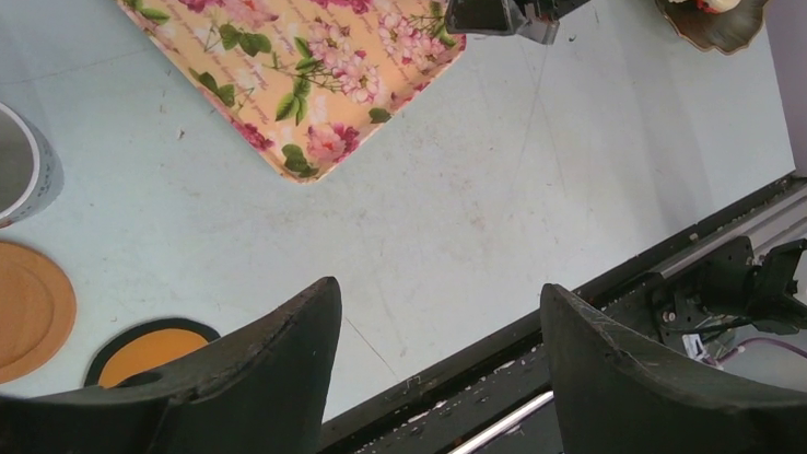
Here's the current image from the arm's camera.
Laying a cloth over one half of the frame, right or left, which half leaves the mug near [13, 172] covered?
Left
If you had to point to where the mug near [13, 172] is, would you point right or left of centre?
Left
